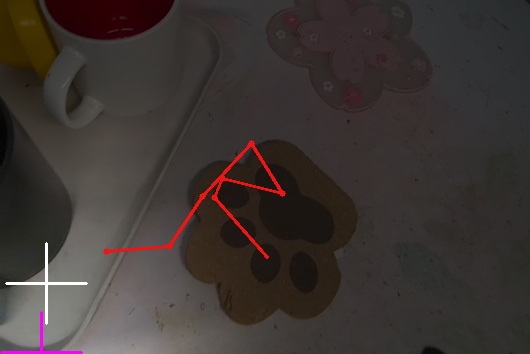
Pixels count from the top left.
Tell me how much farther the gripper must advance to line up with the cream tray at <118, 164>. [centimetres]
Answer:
16.9 cm
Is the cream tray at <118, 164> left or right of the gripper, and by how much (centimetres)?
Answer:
8.4 cm left
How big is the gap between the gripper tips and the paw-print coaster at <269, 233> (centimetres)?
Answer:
16.6 cm
